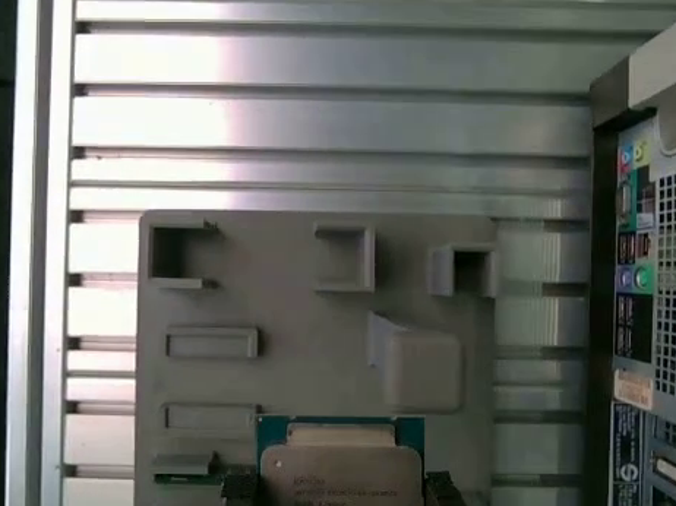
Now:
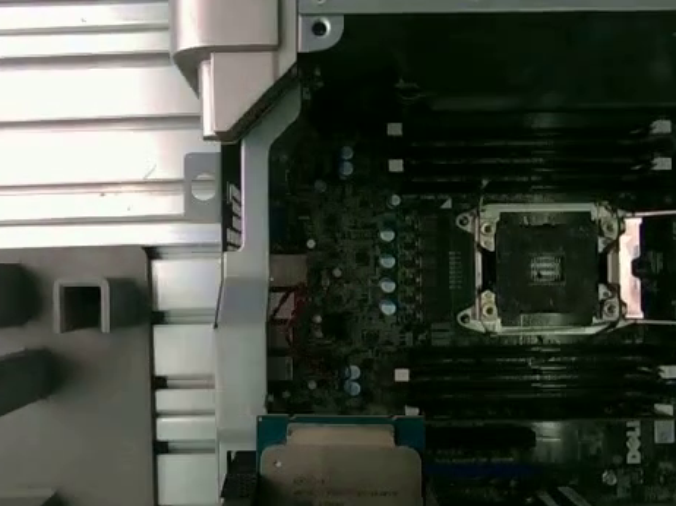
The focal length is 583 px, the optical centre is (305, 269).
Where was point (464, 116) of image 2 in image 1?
out of view
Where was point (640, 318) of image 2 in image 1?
out of view
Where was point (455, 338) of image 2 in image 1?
out of view
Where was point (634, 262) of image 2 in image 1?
out of view
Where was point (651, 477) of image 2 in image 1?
out of view
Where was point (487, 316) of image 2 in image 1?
out of view
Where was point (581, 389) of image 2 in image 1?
out of view
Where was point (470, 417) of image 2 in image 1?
out of view
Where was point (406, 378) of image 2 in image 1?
out of view
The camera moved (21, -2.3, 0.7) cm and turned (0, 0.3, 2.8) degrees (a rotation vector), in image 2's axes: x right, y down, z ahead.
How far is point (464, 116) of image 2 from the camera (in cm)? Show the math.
Same point in image 1: out of view, so can't triangulate
Depth ~ 33.2 cm
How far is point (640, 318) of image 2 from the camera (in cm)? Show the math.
Same point in image 1: out of view, so can't triangulate
Depth ~ 31.9 cm
